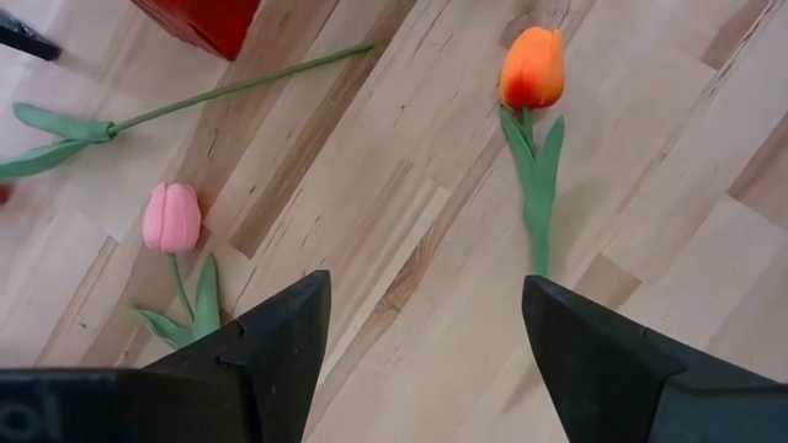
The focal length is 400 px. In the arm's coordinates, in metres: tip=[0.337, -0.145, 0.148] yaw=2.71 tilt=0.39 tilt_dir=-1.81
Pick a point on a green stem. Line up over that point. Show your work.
Green stem: at (357, 49)
Where the gripper would land: (431, 262)
Error right in the picture ≈ -0.048 m
Error up in the picture ≈ 0.140 m
Picture right, in the arm's axes = (cos(yaw), sin(yaw)) = (cos(2.71), sin(2.71)) = (-0.908, 0.418)
Picture up, in the arm's axes = (-sin(yaw), cos(yaw)) = (-0.418, -0.908)
Move = error right × picture right + error up × picture up = -0.048 × (-0.908, 0.418) + 0.140 × (-0.418, -0.908) = (-0.015, -0.147) m
Target = tip + move = (0.337, -0.145) + (-0.015, -0.147) = (0.322, -0.292) m
Distance to move = √((-0.015)² + (-0.147)²) = 0.148 m
Lined up to begin with (within 0.02 m)? 0.148 ≥ 0.02, so no
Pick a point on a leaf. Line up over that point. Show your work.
Leaf: at (176, 336)
Where the gripper would land: (431, 262)
Error right in the picture ≈ -0.178 m
Error up in the picture ≈ -0.052 m
Picture right, in the arm's axes = (cos(yaw), sin(yaw)) = (cos(2.71), sin(2.71)) = (-0.908, 0.418)
Picture up, in the arm's axes = (-sin(yaw), cos(yaw)) = (-0.418, -0.908)
Move = error right × picture right + error up × picture up = -0.178 × (-0.908, 0.418) + (-0.052) × (-0.418, -0.908) = (0.183, -0.027) m
Target = tip + move = (0.337, -0.145) + (0.183, -0.027) = (0.520, -0.172) m
Distance to move = √(0.183² + (-0.027)²) = 0.185 m
Lined up to begin with (within 0.02 m)? 0.185 ≥ 0.02, so no
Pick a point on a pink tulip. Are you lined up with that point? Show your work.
Pink tulip: at (174, 217)
Where the gripper would land: (431, 262)
Error right in the picture ≈ -0.162 m
Error up in the picture ≈ 0.030 m
Picture right, in the arm's axes = (cos(yaw), sin(yaw)) = (cos(2.71), sin(2.71)) = (-0.908, 0.418)
Picture up, in the arm's axes = (-sin(yaw), cos(yaw)) = (-0.418, -0.908)
Move = error right × picture right + error up × picture up = -0.162 × (-0.908, 0.418) + 0.030 × (-0.418, -0.908) = (0.135, -0.095) m
Target = tip + move = (0.337, -0.145) + (0.135, -0.095) = (0.472, -0.240) m
Distance to move = √(0.135² + (-0.095)²) = 0.165 m
Lined up (within 0.02 m)? 0.165 ≥ 0.02, so no
